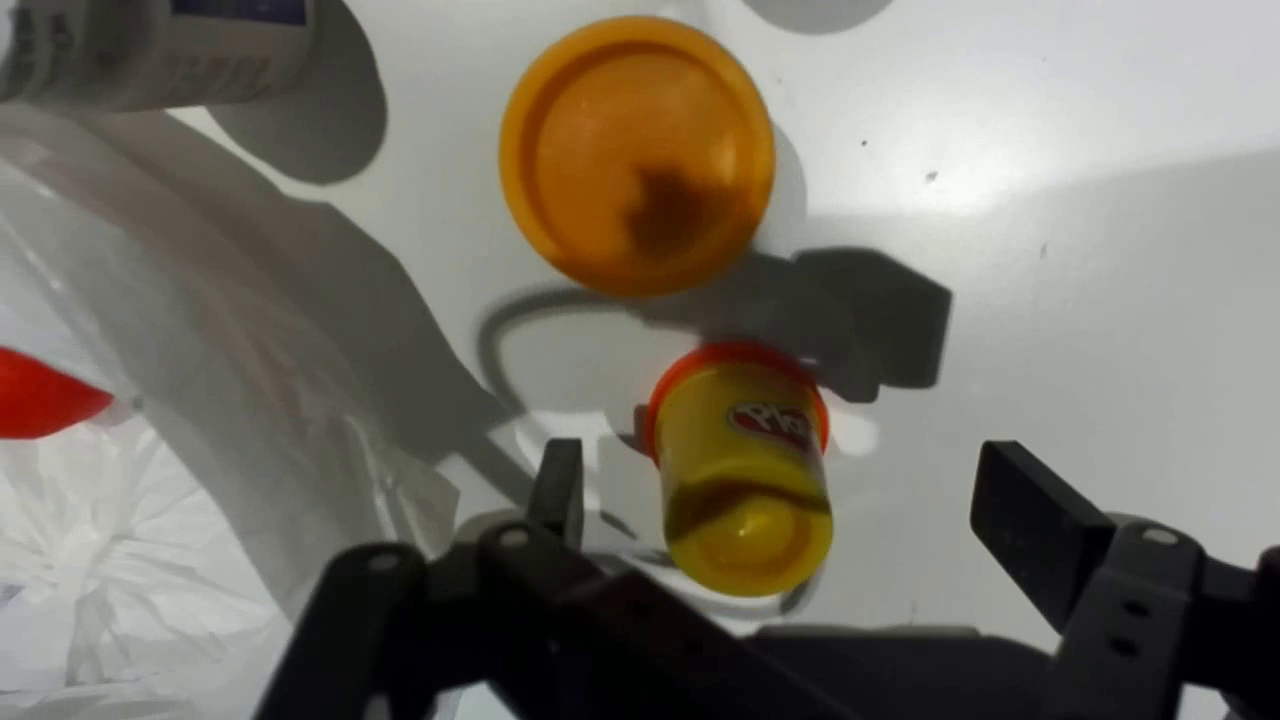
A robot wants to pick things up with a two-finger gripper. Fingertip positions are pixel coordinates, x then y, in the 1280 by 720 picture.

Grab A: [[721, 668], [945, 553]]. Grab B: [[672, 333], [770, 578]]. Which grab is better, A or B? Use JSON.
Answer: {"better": "B", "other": "misses"}

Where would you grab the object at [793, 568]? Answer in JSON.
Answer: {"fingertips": [[625, 473], [859, 451]]}

